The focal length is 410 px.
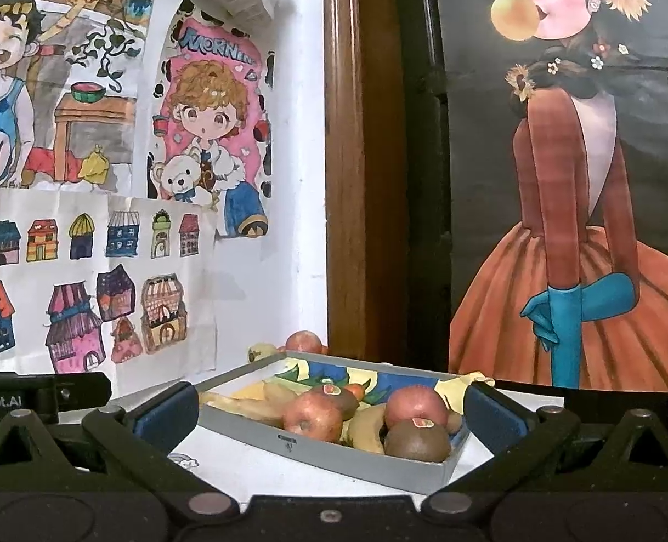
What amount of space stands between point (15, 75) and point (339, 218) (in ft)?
1.87

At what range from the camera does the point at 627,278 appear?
2.176ft

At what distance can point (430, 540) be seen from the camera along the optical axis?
46 mm

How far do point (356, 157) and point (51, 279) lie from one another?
524 millimetres

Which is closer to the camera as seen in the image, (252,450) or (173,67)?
(252,450)

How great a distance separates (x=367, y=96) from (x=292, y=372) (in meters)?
0.51

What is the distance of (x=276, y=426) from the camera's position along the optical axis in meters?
0.41

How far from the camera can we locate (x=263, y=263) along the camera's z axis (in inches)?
27.84

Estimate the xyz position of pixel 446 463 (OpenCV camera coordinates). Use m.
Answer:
(0.097, 0.164, 0.314)

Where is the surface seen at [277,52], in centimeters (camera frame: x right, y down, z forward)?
(-10.7, -41.6, 69.8)

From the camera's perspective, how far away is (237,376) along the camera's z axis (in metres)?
0.58

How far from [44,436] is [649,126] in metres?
0.94

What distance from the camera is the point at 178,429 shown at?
10.9 cm

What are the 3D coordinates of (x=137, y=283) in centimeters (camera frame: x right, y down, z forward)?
(-25.5, 1.4, 49.0)

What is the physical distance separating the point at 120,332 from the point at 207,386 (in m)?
0.14

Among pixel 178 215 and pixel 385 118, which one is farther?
pixel 385 118

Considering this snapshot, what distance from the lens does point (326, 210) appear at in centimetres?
74.3

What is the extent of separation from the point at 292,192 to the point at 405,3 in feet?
1.86

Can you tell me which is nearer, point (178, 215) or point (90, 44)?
point (90, 44)

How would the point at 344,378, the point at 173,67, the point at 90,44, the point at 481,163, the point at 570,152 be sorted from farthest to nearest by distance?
the point at 481,163 > the point at 570,152 > the point at 344,378 > the point at 173,67 > the point at 90,44

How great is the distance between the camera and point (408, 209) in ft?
2.88

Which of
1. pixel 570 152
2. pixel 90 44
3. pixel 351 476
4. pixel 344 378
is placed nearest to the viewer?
pixel 351 476

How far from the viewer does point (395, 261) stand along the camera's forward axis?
2.722 feet
